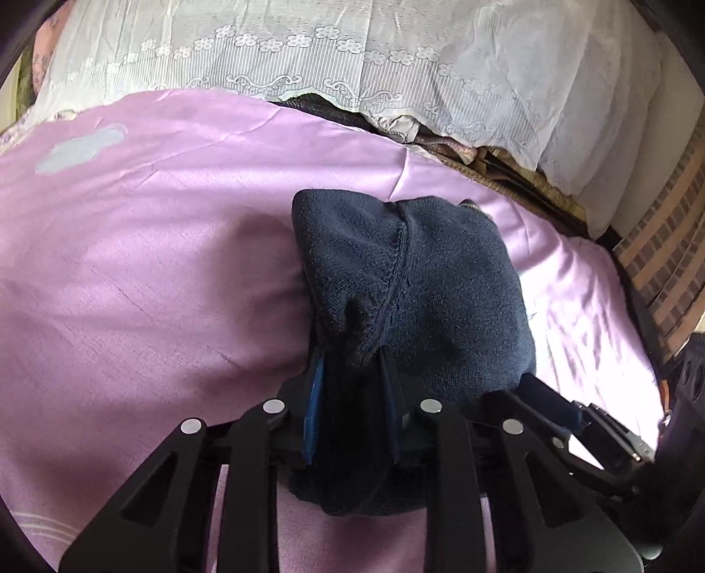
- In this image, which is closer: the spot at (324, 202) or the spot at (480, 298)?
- the spot at (480, 298)
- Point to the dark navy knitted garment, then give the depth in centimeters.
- (414, 282), 14.3 cm
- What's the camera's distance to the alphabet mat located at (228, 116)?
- no alphabet mat in this image
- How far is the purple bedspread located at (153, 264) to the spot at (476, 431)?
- 18.7 cm
